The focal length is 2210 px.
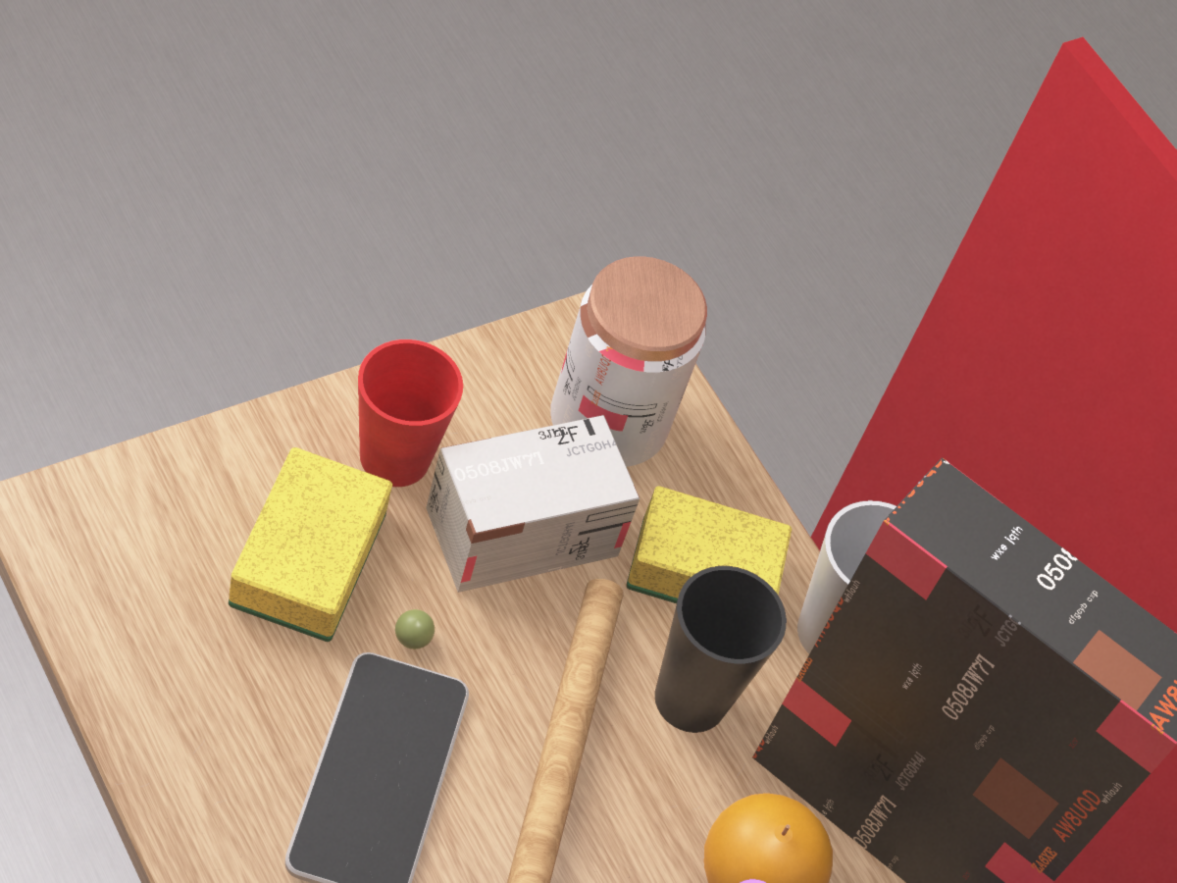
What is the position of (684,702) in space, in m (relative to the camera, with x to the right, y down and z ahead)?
(0.059, 0.162, 1.371)

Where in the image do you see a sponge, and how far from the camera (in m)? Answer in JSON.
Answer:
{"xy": [701, 543], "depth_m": 1.439}

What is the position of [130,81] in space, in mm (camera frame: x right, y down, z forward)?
(-583, -458, 2812)

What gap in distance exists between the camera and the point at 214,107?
2.81 metres

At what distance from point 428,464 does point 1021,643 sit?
457 millimetres

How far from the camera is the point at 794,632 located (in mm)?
1461

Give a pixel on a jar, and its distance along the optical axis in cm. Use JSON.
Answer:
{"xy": [633, 353], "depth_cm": 140.3}

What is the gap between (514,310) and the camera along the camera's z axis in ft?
8.92

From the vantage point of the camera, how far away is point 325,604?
1.36m

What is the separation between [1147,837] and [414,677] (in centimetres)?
81.0

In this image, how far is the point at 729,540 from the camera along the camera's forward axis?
4.740ft

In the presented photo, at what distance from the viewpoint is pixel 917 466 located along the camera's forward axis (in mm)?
2033

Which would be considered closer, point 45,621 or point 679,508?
point 45,621

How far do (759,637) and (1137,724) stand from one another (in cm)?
28.9

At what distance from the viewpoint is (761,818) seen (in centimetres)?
130.0

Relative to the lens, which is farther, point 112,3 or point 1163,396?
point 112,3

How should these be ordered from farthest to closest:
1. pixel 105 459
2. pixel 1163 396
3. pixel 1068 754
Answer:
pixel 1163 396, pixel 105 459, pixel 1068 754

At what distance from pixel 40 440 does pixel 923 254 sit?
1.16m

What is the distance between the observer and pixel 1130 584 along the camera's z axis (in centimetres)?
180.9
